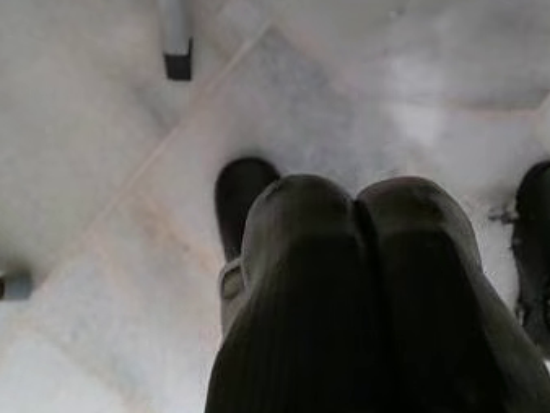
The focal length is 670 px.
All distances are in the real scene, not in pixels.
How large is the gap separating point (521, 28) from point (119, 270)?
1.442 feet

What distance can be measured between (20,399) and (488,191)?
48.4cm

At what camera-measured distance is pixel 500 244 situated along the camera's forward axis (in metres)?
0.64

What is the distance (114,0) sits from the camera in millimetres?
589

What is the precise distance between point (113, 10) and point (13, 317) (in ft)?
0.97

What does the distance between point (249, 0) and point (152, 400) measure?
38.6 centimetres

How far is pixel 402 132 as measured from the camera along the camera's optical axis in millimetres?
616

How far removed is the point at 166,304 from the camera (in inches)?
24.98

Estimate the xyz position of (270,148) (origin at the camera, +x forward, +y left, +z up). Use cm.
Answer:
(61.5, 0.4, 5.4)

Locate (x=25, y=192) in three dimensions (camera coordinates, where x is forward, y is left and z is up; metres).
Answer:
(0.615, 0.228, 0.013)

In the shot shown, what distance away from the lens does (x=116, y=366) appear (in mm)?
642

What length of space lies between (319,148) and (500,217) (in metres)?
0.19

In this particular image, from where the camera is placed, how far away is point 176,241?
626 mm

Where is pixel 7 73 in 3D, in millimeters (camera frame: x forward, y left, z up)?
(599, 240, 119)

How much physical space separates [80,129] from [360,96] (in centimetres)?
25.7

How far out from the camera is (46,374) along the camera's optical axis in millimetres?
641

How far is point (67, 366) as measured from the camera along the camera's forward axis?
64.0 cm

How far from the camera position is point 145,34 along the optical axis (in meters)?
0.59
